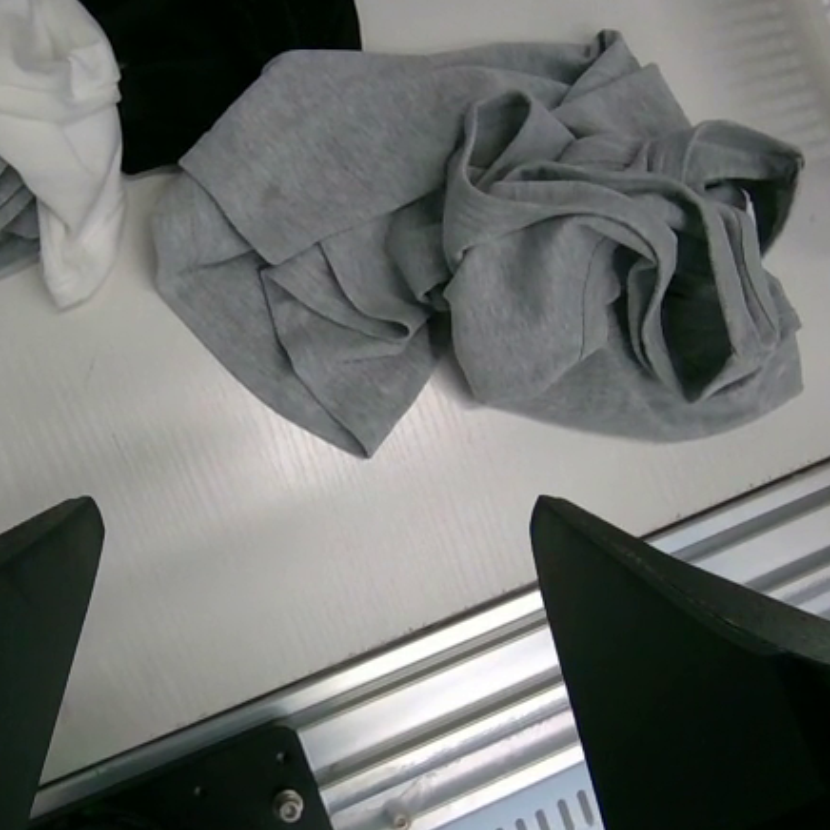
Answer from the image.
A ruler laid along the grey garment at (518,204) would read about 0.282 meters.
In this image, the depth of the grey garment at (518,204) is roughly 0.293 meters.
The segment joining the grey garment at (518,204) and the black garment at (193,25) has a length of 0.168 meters.
